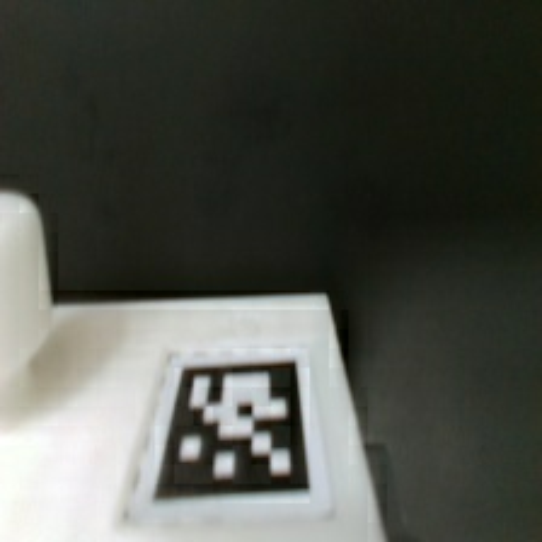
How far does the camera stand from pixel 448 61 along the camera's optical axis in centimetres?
8.0

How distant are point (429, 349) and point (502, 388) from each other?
20 mm

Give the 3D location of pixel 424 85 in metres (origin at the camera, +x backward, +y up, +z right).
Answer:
(-0.081, 0.021, 0.031)

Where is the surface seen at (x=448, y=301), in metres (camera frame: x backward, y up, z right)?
(-0.090, -0.005, 0.041)

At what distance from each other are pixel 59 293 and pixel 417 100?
0.269 feet

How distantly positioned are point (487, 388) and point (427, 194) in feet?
0.11

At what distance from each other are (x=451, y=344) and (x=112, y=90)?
0.272ft

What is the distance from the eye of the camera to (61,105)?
7.9 cm

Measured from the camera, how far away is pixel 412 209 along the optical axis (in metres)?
0.09

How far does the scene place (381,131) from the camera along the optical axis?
82mm

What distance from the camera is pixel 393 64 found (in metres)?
0.08

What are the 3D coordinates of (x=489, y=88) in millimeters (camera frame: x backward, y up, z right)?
(-81, 21, 46)

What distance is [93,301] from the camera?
86 mm

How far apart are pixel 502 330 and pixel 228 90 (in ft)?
0.23

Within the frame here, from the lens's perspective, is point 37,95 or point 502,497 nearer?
point 37,95

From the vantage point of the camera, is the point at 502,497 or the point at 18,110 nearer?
the point at 18,110

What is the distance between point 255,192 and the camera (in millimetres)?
84

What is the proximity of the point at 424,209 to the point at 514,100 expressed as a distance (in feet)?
0.07

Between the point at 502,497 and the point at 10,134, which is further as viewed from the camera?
the point at 502,497

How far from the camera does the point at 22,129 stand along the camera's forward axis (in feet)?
0.26

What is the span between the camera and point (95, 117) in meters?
0.08
